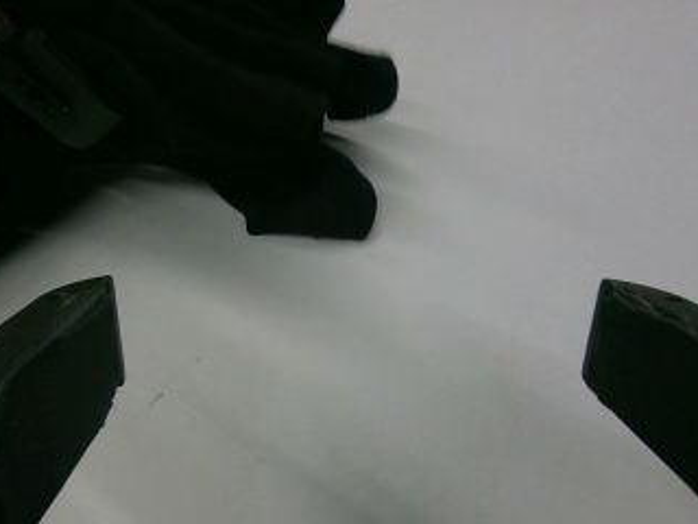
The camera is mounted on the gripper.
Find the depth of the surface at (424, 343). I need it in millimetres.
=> Around 169 millimetres.
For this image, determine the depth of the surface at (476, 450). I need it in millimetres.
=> Around 147 millimetres.
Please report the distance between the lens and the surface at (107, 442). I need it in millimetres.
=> Around 147 millimetres.
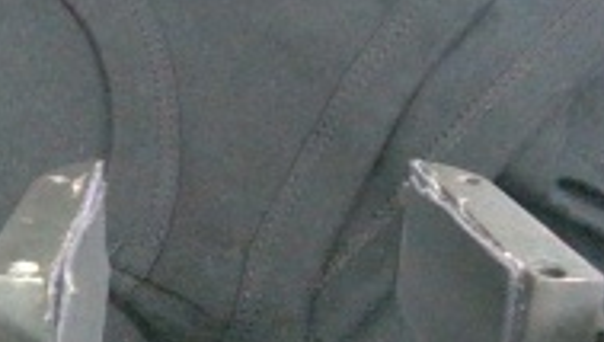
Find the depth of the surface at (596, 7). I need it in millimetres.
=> Around 200 millimetres.
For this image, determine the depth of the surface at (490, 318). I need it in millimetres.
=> Around 83 millimetres.
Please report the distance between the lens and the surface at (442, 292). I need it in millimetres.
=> Around 95 millimetres.
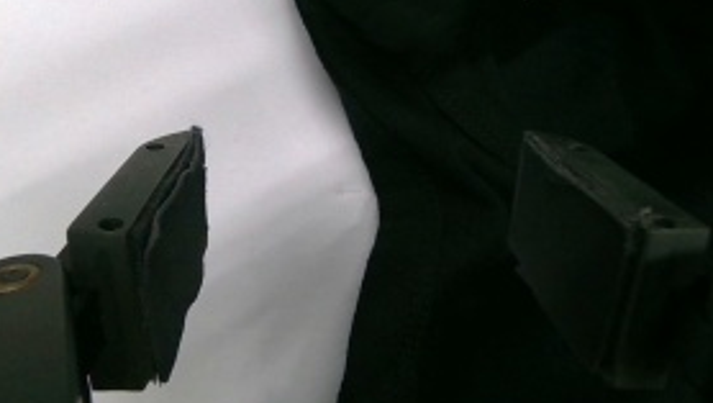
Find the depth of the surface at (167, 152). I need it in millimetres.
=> Around 95 millimetres.
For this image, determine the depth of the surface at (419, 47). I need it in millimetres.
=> Around 156 millimetres.
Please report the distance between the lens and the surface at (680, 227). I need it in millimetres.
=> Around 74 millimetres.
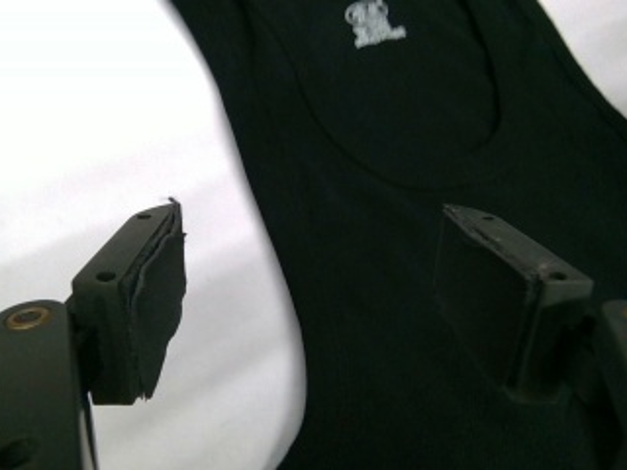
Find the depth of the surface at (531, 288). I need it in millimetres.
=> Around 76 millimetres.
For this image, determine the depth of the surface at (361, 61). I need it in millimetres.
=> Around 207 millimetres.
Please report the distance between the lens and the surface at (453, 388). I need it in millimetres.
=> Around 170 millimetres.
